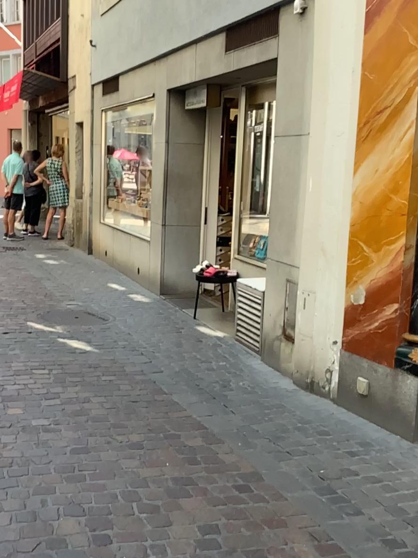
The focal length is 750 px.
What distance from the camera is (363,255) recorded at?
436 centimetres

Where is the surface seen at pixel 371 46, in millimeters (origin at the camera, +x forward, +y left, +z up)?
(4230, -891, 1280)

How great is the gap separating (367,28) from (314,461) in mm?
2366

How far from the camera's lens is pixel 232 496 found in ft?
10.8

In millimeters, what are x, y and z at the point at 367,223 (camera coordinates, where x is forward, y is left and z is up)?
(4329, -894, 312)

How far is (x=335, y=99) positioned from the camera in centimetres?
459

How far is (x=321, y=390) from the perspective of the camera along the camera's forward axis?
4917mm

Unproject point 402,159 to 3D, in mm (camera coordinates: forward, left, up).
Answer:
(4164, -1049, 645)

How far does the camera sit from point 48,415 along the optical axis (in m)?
4.18

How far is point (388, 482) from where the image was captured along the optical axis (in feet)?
11.7

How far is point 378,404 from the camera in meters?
4.34

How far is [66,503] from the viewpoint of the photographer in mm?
3094

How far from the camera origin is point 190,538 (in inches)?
113
